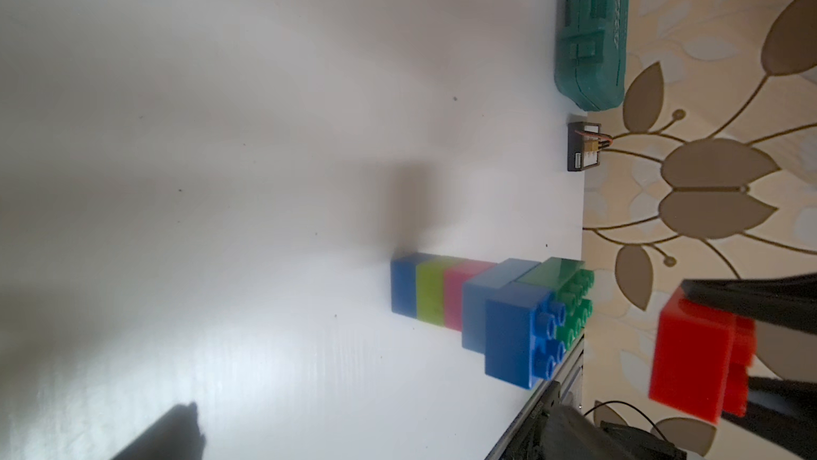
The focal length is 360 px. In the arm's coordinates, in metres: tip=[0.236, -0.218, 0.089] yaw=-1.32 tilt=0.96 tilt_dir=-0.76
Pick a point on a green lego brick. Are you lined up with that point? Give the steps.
Green lego brick: pixel (430, 271)
Where the gripper would land if lowered vertically: (229, 354)
Offset right in the image ≈ 0.104 m
Offset up in the image ≈ 0.022 m
Image right, in the arm's axes = (cos(yaw), sin(yaw)) = (cos(-1.32), sin(-1.32)) = (0.248, -0.969)
Image up, in the arm's axes = (-sin(yaw), cos(yaw)) = (0.969, 0.248)
Move = offset right × image right + offset up × image up = 0.104 × (0.248, -0.969) + 0.022 × (0.969, 0.248) = (0.047, -0.095) m
New position = tip + move = (0.236, -0.218) + (0.047, -0.095) = (0.283, -0.313) m
Length of the move = √(0.047² + (-0.095)²) = 0.106 m
Lined up (within 0.02 m)? 0.106 ≥ 0.02, so no
